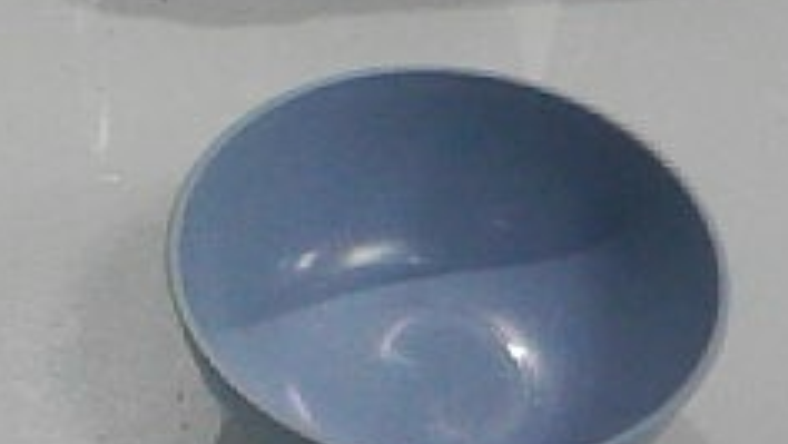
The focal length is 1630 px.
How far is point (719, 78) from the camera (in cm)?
52.0
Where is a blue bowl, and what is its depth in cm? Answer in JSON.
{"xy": [449, 292], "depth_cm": 45.2}
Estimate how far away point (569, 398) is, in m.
0.422
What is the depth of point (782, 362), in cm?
44.4
